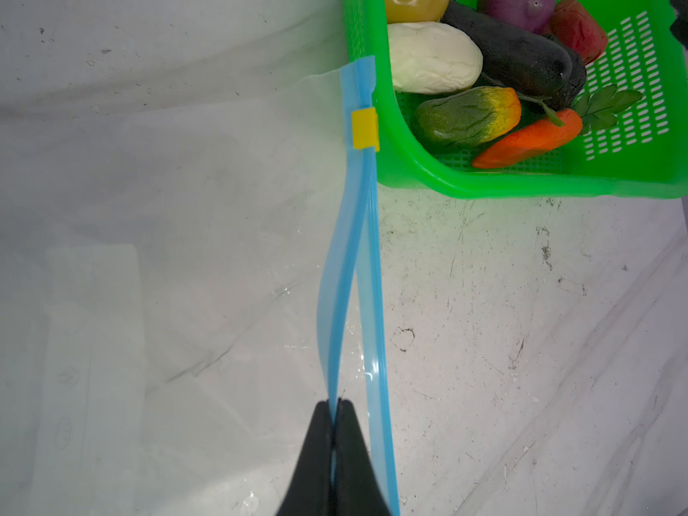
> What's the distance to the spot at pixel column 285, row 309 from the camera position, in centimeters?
approximately 22.4 cm
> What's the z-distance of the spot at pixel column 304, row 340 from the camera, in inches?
approximately 8.9 in
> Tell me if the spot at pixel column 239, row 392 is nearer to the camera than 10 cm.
nope
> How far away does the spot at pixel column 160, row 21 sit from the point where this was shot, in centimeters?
approximately 20.8 cm
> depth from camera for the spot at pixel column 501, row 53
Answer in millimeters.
approximately 281 mm
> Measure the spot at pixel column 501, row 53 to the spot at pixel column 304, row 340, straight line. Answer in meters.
approximately 0.310 m
